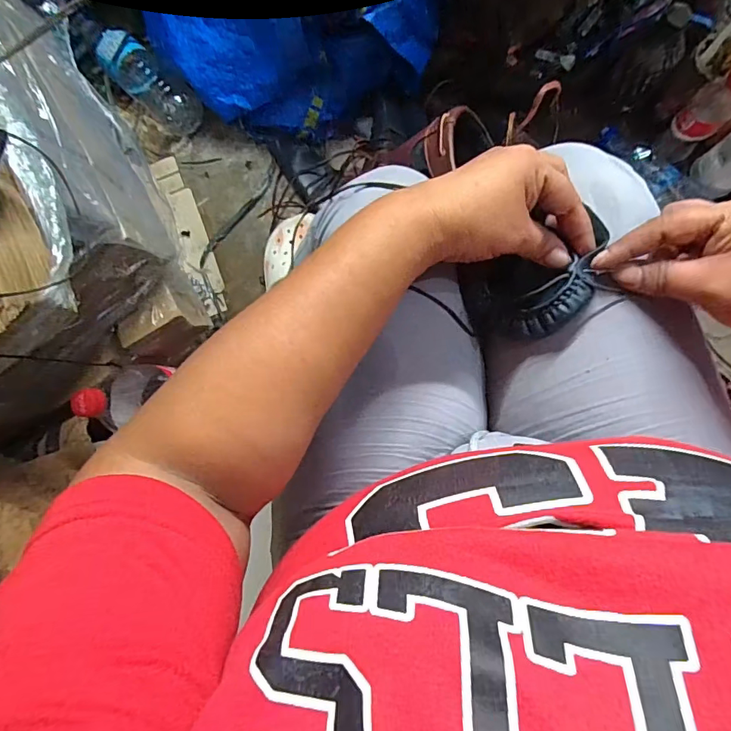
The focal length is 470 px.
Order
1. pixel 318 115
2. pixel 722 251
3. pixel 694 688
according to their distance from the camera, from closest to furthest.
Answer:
pixel 694 688
pixel 722 251
pixel 318 115

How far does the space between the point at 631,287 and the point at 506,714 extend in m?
0.27

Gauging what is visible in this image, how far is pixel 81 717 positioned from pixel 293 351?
153mm

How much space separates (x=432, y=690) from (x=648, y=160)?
0.78 meters

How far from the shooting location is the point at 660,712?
12.4cm

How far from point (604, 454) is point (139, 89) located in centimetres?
91.8

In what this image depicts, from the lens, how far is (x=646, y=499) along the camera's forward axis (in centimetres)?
19.9

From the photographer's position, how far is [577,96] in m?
0.73

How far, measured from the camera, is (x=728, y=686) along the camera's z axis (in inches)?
4.87

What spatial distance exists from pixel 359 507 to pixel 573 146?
30.1 cm

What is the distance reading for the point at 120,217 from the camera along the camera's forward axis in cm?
50.5

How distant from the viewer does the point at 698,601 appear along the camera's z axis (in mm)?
138

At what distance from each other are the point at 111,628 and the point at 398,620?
0.303 ft

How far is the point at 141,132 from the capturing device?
0.83m

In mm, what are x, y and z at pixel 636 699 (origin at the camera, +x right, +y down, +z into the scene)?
(73, 90, 127)

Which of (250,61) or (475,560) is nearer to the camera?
(475,560)

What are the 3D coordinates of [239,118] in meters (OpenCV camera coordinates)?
(-0.204, -0.399, 0.760)

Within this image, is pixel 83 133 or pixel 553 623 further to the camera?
pixel 83 133

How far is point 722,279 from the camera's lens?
25.9cm

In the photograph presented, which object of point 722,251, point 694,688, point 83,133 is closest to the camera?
point 694,688

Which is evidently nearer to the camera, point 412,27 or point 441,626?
point 441,626

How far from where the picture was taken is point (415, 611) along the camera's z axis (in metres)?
0.14

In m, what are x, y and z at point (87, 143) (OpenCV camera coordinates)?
(-0.309, -0.247, 0.523)
